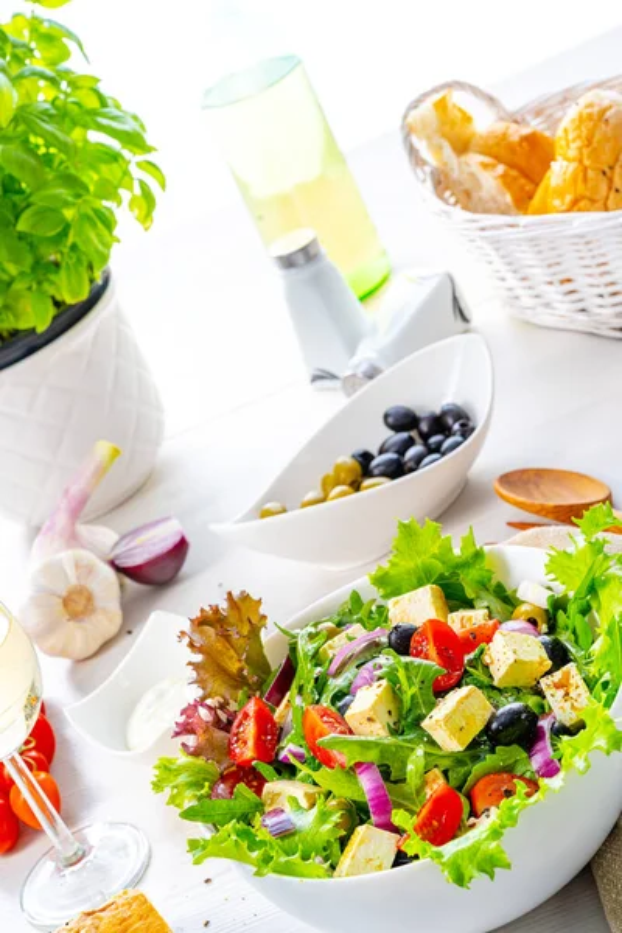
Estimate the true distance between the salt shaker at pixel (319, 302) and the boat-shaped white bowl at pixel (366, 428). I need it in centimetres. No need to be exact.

about 13 centimetres

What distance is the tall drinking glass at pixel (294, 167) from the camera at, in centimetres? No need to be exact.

about 127 centimetres

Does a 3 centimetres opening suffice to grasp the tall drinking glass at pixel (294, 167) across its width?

nope

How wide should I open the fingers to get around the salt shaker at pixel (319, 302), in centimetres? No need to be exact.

about 4 centimetres

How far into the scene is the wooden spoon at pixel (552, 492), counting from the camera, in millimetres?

about 1023 millimetres

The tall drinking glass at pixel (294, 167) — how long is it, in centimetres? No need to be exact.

about 17 centimetres

